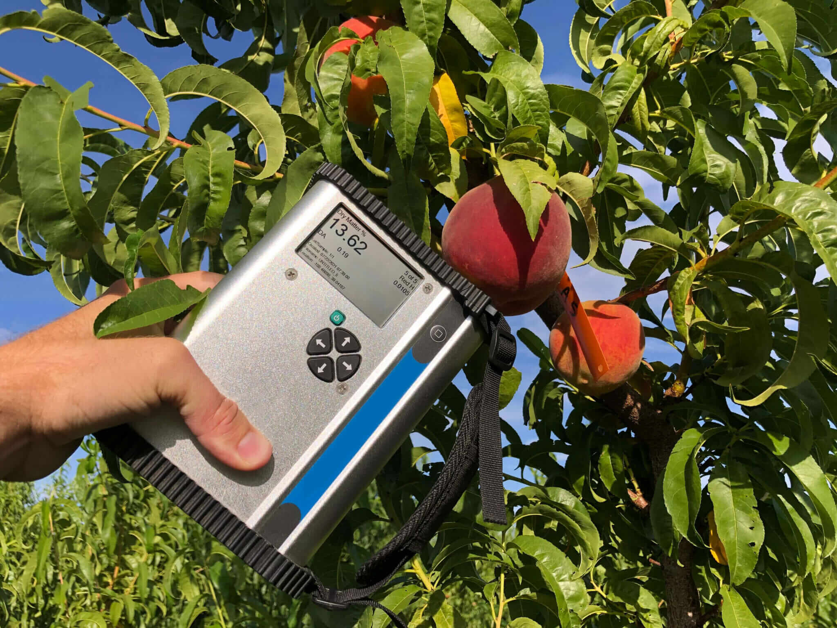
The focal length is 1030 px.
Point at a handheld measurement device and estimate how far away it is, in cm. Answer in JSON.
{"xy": [311, 372], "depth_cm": 54.0}
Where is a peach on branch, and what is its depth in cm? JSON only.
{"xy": [507, 247], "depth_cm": 57.8}
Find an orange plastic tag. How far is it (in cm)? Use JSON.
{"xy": [582, 328], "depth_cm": 67.8}
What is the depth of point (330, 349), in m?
0.55
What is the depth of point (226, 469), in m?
0.52
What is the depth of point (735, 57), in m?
0.68
